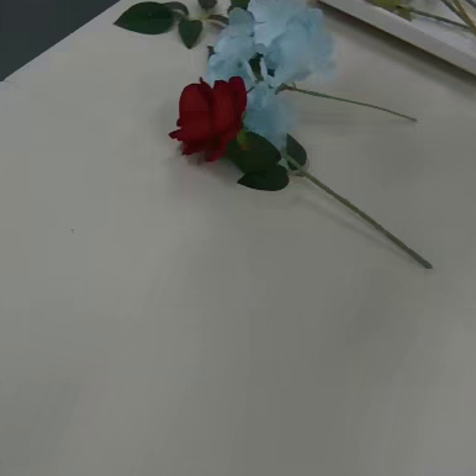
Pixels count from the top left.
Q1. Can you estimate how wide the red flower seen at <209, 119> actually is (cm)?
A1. 6.3cm.

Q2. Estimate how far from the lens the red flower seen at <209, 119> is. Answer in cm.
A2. 46.7cm.

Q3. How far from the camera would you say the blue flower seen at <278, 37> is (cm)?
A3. 49.5cm.

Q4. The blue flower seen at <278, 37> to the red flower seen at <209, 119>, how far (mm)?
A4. 122mm.

